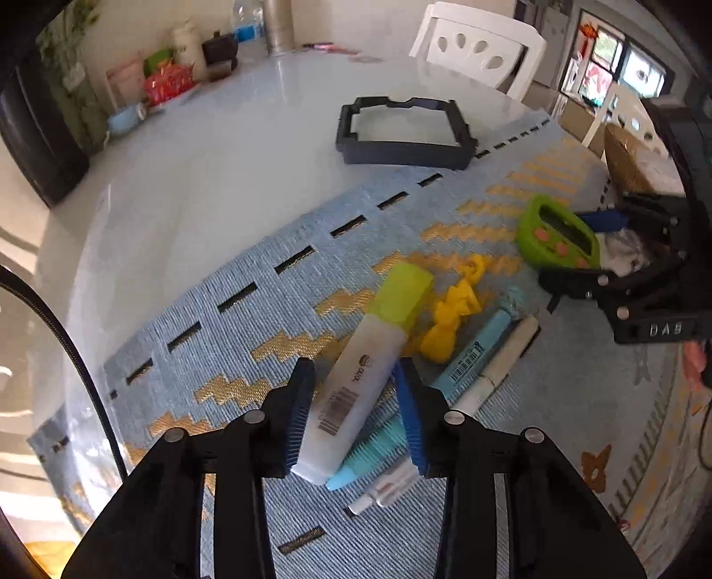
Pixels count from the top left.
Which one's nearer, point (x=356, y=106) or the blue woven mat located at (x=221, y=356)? blue woven mat located at (x=221, y=356)
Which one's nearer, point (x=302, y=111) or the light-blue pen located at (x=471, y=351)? light-blue pen located at (x=471, y=351)
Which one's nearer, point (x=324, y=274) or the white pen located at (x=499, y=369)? white pen located at (x=499, y=369)
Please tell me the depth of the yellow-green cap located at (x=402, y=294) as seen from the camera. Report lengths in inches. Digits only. 5
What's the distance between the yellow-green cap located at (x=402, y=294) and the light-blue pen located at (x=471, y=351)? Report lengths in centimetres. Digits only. 4
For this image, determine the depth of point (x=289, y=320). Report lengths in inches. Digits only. 6
